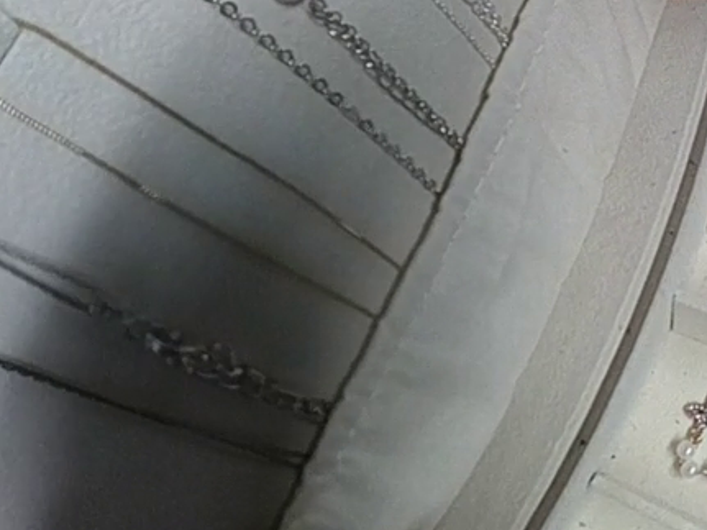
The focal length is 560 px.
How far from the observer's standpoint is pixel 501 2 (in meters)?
0.095

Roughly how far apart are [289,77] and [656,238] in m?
0.094

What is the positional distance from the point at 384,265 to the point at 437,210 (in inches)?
0.55

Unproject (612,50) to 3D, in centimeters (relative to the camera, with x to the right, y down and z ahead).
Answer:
(6.2, -5.2, 11.9)

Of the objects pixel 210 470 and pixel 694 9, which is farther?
pixel 694 9

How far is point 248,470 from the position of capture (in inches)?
3.15

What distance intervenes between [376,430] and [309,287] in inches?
1.19

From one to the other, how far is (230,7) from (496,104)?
0.054m

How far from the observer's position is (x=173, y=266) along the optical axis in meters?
0.065

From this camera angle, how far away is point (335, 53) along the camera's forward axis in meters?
0.073

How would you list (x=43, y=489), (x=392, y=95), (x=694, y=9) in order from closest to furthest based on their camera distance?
(x=43, y=489) → (x=392, y=95) → (x=694, y=9)

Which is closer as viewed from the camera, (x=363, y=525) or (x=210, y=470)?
(x=210, y=470)

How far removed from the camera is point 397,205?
0.088 metres

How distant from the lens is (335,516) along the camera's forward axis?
92 millimetres

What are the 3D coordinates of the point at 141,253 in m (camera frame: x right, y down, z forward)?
(-0.024, -0.001, 0.062)

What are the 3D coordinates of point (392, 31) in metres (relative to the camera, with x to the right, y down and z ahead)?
(0.006, -0.035, 0.079)

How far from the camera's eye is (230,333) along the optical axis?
0.073 metres

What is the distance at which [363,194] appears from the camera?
0.271 ft

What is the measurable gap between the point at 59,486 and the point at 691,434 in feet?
0.541

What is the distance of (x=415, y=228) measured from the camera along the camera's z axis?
92mm

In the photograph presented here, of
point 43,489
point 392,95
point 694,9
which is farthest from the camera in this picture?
point 694,9

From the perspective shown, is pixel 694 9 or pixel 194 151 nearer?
pixel 194 151

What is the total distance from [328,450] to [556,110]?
7.9cm
